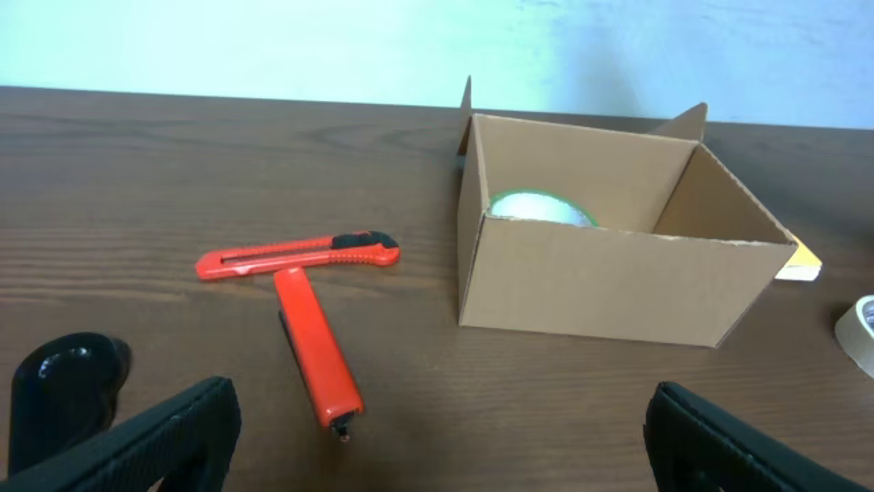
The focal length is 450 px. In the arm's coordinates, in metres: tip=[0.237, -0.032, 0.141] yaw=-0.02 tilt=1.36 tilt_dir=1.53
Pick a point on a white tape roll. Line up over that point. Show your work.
White tape roll: pixel (854, 332)
Going straight down, the gripper lands: below the image
Gap right in the image ~ 0.320 m
Gap up in the image ~ 0.160 m
Image right, in the arm's axes = (cos(yaw), sin(yaw)) = (cos(-0.02), sin(-0.02)) = (1.000, -0.020)
Image up, in the arm's axes = (-sin(yaw), cos(yaw)) = (0.020, 1.000)
Move = gap right * image right + gap up * image up = 0.320 * (1.000, -0.020) + 0.160 * (0.020, 1.000) = (0.323, 0.154) m
Target = tip + move = (0.237, -0.032) + (0.323, 0.154) = (0.560, 0.122) m
Length of the move = sqrt(0.323**2 + 0.154**2) = 0.358 m
Lined up before moving (within 0.02 m)? 0.358 >= 0.02, so no
